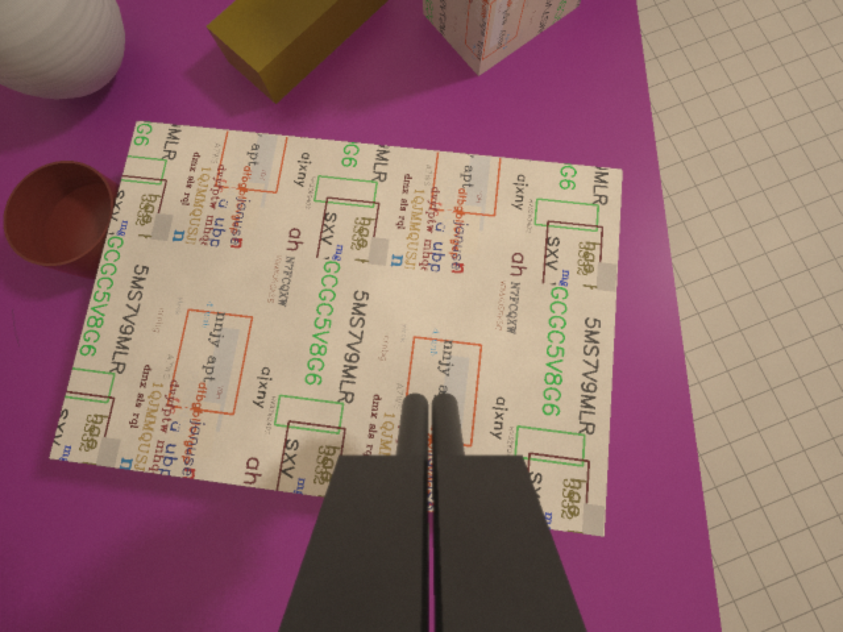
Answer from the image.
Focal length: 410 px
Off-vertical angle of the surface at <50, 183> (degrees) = 1
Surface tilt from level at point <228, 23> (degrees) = 0
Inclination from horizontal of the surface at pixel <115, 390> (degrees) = 0
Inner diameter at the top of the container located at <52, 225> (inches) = 1.7
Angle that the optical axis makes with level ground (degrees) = 80
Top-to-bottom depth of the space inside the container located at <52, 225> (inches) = 0.7
